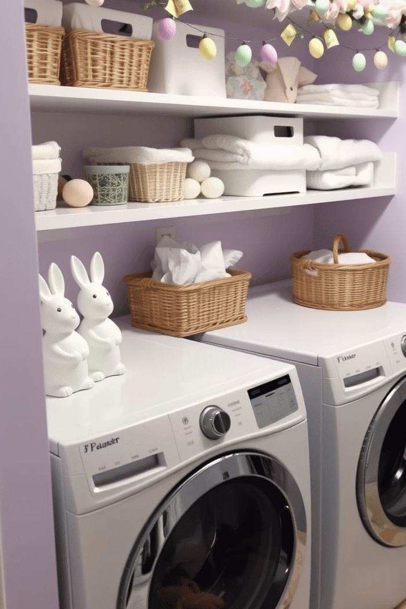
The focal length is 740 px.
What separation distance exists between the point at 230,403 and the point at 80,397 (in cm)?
35

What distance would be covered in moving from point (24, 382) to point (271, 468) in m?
0.71

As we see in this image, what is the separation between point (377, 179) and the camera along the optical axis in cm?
284

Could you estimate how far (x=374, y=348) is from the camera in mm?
2109

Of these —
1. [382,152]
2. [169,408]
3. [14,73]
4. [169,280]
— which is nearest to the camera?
[14,73]

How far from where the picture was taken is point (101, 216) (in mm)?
1821

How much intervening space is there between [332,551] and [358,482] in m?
0.20

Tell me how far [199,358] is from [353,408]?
0.44m

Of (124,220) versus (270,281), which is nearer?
(124,220)

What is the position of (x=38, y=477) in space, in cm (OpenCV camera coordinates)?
(-30, 32, 139)

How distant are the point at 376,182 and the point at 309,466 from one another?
1.36 metres

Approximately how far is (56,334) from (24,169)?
0.54 m

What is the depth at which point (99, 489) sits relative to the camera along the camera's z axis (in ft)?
4.86

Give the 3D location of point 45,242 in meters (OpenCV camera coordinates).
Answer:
(-0.45, -0.18, 2.13)

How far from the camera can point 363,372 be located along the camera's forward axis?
206 centimetres

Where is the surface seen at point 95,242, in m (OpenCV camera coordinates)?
(-0.33, -0.19, 2.27)

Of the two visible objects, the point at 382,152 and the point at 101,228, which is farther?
the point at 382,152

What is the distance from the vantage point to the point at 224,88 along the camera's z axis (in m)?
2.15

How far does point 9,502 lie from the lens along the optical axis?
1.35 m

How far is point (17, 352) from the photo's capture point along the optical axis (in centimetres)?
131

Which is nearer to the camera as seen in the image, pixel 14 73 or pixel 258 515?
pixel 14 73

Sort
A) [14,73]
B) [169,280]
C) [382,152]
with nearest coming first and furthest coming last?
[14,73]
[169,280]
[382,152]

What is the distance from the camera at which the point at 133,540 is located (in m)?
1.54
